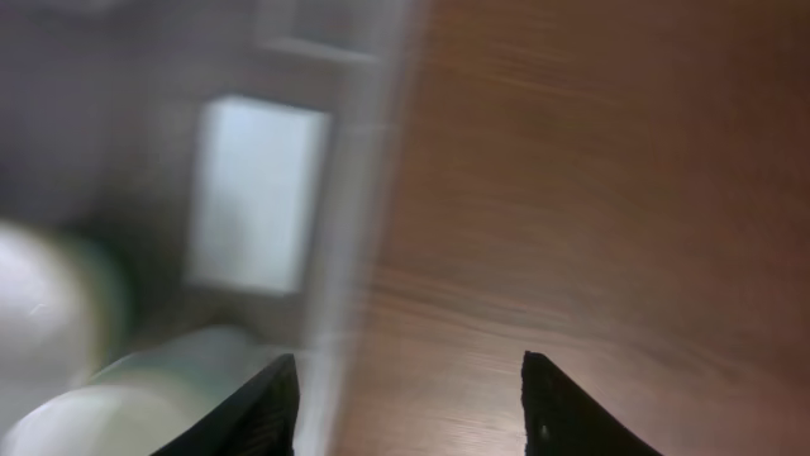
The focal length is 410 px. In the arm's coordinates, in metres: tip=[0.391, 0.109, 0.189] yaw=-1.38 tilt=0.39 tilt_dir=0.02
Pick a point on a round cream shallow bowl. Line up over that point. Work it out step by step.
Round cream shallow bowl: pixel (66, 321)
Going straight down, the gripper lands at: (383, 262)
Error right in the picture ≈ -0.205 m
Error up in the picture ≈ -0.035 m
Picture right, in the arm's axes = (cos(yaw), sin(yaw)) = (cos(-1.38), sin(-1.38)) = (0.190, -0.982)
Picture up, in the arm's axes = (-sin(yaw), cos(yaw)) = (0.982, 0.190)
Move = error right * picture right + error up * picture up = -0.205 * (0.190, -0.982) + (-0.035) * (0.982, 0.190) = (-0.073, 0.195) m
New position = tip + move = (0.391, 0.109) + (-0.073, 0.195) = (0.318, 0.304) m
Distance to move = sqrt((-0.073)^2 + 0.195^2) = 0.208 m
Already lined up (within 0.02 m)? 0.208 >= 0.02, so no
